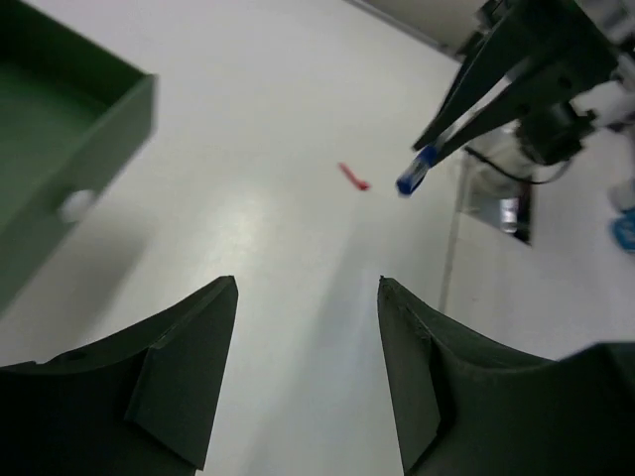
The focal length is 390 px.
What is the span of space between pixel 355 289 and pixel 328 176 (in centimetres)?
15.3

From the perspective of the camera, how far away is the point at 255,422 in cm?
37.4

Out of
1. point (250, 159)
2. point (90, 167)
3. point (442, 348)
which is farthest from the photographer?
point (250, 159)

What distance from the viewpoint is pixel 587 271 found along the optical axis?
59.3cm

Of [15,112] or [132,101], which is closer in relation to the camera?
[132,101]

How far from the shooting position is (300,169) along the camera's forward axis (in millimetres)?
500

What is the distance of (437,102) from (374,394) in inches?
18.30

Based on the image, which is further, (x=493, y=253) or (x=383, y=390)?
(x=493, y=253)

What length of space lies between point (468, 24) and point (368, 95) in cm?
31.4

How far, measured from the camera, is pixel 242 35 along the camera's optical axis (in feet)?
1.823

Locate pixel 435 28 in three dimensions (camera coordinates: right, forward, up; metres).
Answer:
(0.221, 0.747, 0.408)

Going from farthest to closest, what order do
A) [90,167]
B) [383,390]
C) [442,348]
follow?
[383,390]
[90,167]
[442,348]

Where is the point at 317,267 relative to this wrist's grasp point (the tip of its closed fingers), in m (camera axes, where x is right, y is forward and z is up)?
(0.003, 0.308, -0.015)

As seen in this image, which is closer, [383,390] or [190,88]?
[383,390]

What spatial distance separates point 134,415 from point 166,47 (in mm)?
546

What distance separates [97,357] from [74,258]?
1.193 feet

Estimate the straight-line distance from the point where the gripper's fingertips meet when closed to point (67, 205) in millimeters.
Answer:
163

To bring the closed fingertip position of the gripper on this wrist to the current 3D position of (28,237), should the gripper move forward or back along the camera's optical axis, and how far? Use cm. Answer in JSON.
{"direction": "forward", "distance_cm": 6.2}

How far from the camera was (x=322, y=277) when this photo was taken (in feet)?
1.490

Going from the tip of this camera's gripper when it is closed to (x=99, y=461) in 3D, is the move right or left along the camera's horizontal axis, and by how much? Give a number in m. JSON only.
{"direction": "left", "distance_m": 0.031}

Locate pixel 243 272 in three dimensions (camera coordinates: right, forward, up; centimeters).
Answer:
(-8.5, 42.7, -3.7)

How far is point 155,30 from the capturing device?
20.14 inches

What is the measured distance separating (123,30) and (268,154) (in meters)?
0.248

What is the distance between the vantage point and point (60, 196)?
0.718 feet

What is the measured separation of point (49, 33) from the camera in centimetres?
24.6

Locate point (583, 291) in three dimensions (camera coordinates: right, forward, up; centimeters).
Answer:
(39.2, 57.5, -7.9)

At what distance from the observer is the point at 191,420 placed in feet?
0.337
